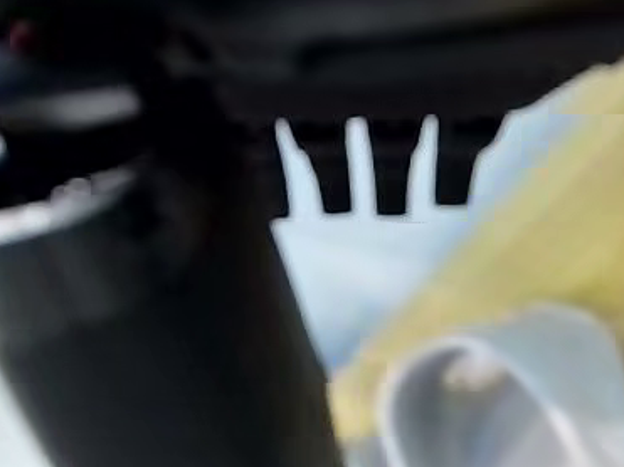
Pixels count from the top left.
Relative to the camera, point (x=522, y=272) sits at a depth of 29 centimetres.
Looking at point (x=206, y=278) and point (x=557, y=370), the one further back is point (x=557, y=370).
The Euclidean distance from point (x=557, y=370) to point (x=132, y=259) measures 16 centimetres.
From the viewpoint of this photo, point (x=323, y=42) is 5 centimetres away.
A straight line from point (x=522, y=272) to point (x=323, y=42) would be 27 centimetres long.
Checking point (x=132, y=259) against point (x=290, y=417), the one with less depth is point (x=132, y=259).
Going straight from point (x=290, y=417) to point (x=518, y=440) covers 14 centimetres.
